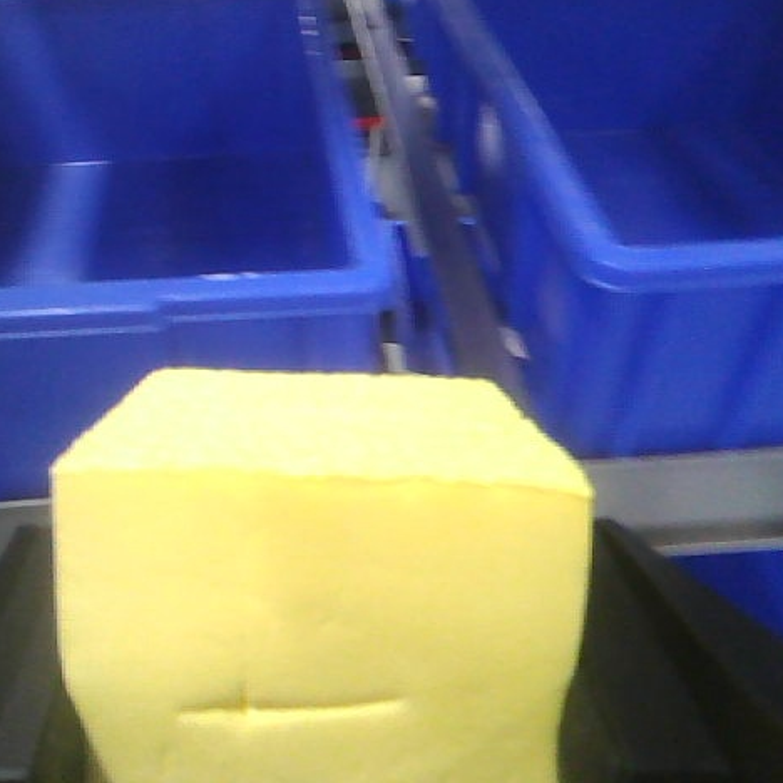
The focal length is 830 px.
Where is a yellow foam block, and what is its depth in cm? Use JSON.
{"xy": [320, 568], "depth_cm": 8.2}
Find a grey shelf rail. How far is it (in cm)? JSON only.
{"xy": [718, 491], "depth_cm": 52.7}
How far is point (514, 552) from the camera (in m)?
0.08
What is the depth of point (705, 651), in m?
0.08
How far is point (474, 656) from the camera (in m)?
0.09
